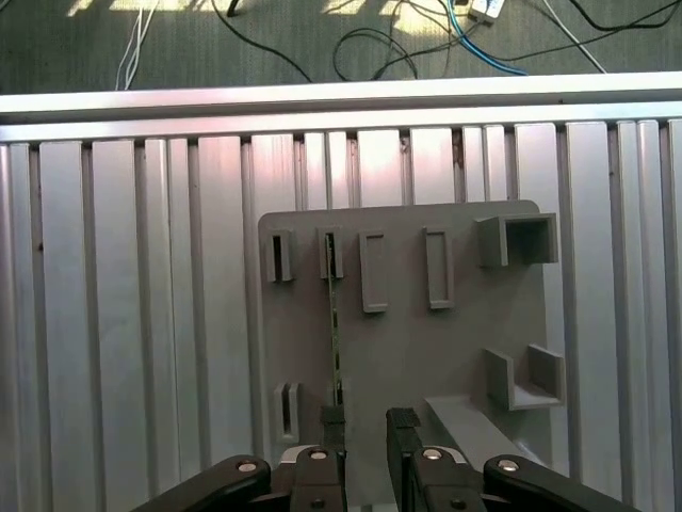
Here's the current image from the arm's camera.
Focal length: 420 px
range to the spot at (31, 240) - 31.3 centimetres.
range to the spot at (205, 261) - 31.3 centimetres.
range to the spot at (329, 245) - 28.9 centimetres.
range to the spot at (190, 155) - 31.9 centimetres.
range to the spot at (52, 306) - 31.1 centimetres.
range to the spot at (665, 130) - 32.2 centimetres.
